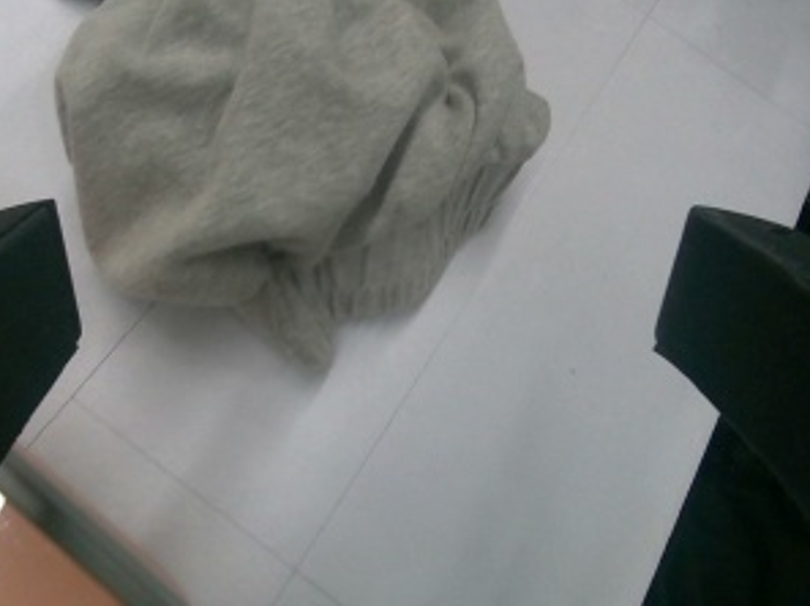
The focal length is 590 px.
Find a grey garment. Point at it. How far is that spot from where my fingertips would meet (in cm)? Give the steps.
Where the fingertips would meet: at (353, 253), depth ~ 10.8 cm
Grey garment: at (304, 118), depth ~ 14.8 cm
Forward = object depth - fingertip depth = 14.8 - 10.8 = 4.0 cm
Right of the fingertips ~ -1.1 cm
Down from the fingertips ~ -3.5 cm
Straight-line distance = sqrt(forward**2 + right**2 + down**2) = sqrt(4.0**2 + (-1.1)**2 + (-3.5)**2) = 5.4 cm
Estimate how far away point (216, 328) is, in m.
0.21
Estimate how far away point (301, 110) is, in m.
0.15
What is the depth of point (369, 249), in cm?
18.3
